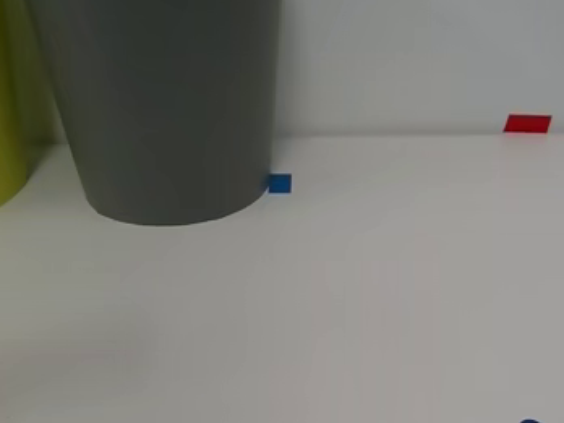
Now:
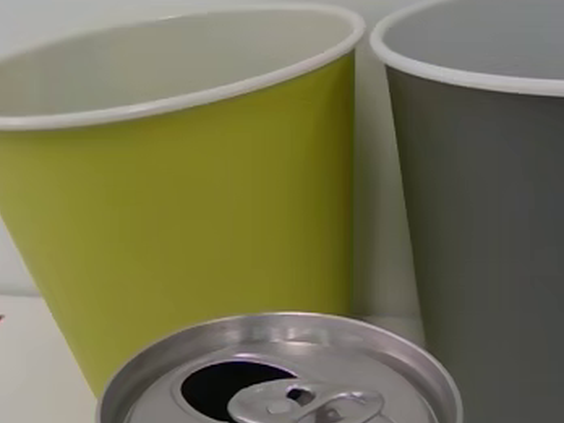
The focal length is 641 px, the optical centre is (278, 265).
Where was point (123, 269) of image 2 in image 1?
out of view
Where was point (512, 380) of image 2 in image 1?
[91, 103]
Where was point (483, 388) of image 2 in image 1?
[81, 118]
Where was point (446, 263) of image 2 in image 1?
[42, 26]
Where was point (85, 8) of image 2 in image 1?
out of view
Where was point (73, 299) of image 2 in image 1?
out of view
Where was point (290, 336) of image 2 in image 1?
out of view
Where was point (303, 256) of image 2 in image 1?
out of view
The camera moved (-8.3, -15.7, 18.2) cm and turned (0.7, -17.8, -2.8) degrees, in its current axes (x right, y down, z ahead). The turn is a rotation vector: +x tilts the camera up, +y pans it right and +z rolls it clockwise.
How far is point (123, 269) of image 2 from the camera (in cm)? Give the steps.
In image 1: out of view, so can't triangulate
Depth by eye ≈ 27.8 cm
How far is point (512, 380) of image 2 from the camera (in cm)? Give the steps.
In image 1: (91, 103)
Lens distortion: small
Without the rotation = (91, 103) rotated by (-0.7, 17.8, 2.8) degrees = (303, 114)
Shift in y = 114 − 380 = -266 px
Pixels from centre = 114 − 265 = -151 px
Depth = (focal length × move down − pixels from centre × move ahead) ÷ shift = (641 × (-15.7) − (-151) × 18.2) ÷ (-266) = (-10063.7 − (-2748.2)) ÷ (-266) = -7315.5 ÷ (-266) = 27.5 cm
